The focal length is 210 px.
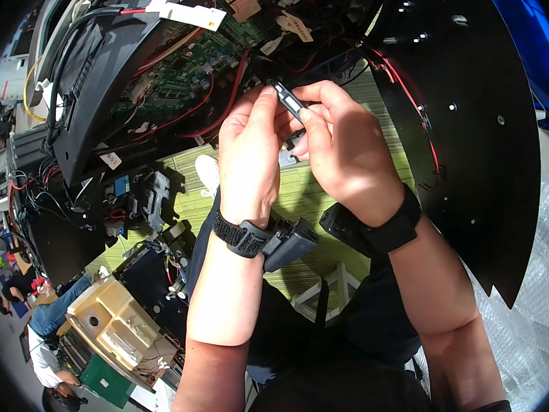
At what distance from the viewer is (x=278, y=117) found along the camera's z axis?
0.22 m

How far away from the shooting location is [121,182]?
0.59m

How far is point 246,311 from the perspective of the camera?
219 mm

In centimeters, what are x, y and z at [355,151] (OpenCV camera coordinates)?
(5.6, -3.8, 13.7)

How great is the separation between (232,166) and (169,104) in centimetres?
11.5

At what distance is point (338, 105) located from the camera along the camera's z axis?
143mm

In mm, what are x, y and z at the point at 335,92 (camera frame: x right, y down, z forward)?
(47, -91, 146)

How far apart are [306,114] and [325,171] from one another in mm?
66

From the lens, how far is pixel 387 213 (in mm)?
141

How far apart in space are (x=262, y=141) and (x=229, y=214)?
66 mm

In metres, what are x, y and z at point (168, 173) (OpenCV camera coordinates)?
(-0.424, -0.127, 0.765)

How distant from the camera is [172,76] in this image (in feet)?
0.48

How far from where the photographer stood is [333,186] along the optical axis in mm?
153

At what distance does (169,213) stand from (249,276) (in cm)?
75.9

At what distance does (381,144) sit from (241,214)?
127 mm

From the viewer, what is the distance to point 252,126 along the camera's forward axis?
165 millimetres

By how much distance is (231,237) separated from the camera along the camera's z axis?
180 mm
